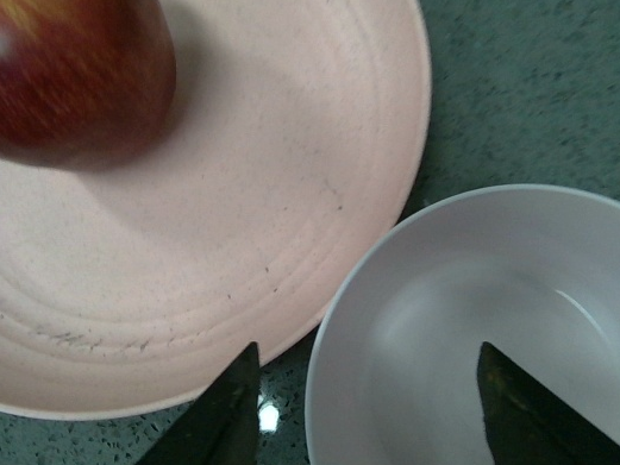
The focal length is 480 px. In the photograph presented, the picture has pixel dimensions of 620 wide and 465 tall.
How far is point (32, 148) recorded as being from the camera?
0.139 metres

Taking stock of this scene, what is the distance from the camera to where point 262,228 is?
0.582 ft

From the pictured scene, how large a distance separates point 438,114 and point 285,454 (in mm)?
137

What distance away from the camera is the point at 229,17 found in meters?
0.203

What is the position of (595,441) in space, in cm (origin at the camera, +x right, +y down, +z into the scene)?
(4.3, 3.1, 6.8)

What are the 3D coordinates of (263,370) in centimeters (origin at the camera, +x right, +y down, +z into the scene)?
(-1.7, 4.9, 16.8)

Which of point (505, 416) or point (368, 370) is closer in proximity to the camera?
point (505, 416)

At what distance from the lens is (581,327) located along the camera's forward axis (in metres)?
0.155

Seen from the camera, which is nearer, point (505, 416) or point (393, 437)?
point (505, 416)

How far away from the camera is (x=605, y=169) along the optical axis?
170 mm

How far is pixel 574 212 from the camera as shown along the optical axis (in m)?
0.122

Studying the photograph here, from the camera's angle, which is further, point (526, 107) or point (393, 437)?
point (526, 107)

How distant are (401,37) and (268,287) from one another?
3.95 inches

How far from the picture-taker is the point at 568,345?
0.154 metres

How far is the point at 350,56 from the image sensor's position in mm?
188

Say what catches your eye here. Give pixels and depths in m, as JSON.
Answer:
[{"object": "apple", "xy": [48, 64], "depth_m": 0.127}, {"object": "bowl", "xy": [476, 302], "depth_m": 0.162}, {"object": "plate", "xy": [238, 195], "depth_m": 0.182}]

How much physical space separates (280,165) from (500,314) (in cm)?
9.6

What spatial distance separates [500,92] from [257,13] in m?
0.104
